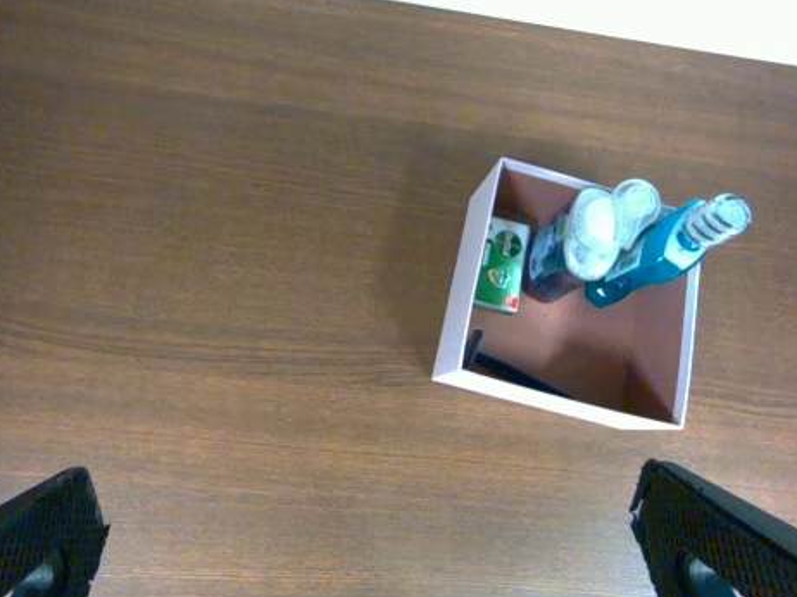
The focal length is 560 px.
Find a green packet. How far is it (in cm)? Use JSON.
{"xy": [506, 237], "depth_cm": 53.6}
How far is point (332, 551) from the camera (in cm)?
48.0
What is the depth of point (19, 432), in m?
0.47
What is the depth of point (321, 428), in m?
0.50
